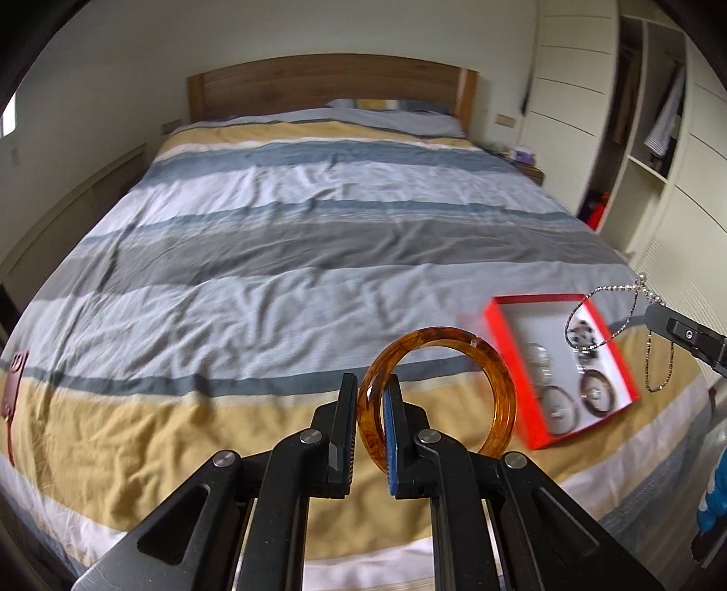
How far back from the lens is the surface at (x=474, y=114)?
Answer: 60.0 inches or so.
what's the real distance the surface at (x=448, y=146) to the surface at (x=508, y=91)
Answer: 40.1 inches
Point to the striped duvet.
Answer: (x=273, y=255)
